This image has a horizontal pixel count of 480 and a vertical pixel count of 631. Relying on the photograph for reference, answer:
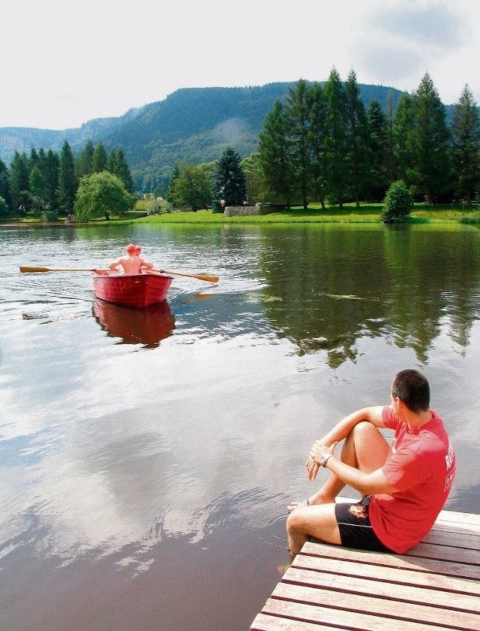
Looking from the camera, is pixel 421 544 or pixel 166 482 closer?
pixel 421 544

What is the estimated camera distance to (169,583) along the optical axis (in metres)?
4.54

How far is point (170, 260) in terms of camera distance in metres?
30.6

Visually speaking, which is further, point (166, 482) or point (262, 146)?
point (262, 146)

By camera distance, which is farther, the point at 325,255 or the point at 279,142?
the point at 279,142

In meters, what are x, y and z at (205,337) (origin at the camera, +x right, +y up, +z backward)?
(-0.78, -0.50, -13.19)

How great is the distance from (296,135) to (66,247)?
42559 millimetres

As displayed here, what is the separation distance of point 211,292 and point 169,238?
106 ft

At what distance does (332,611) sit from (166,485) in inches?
121

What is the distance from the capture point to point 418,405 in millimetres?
3766

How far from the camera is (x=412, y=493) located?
3.81m

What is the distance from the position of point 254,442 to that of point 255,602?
2.95 metres

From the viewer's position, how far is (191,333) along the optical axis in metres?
13.6

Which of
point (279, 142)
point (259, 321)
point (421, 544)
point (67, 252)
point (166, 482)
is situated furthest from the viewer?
point (279, 142)

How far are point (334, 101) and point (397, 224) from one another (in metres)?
23.8

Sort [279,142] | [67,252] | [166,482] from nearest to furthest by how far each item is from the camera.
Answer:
1. [166,482]
2. [67,252]
3. [279,142]

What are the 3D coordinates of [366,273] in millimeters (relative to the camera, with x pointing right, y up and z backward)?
(5026, 1656, -23312)

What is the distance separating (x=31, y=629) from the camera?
4129 millimetres

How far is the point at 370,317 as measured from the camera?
14.9 meters

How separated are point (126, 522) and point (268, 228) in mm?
55815

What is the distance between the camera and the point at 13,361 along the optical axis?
11391 millimetres

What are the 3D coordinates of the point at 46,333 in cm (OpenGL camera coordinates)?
(-465, -42, -1405)

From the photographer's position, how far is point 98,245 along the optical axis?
44.4 meters
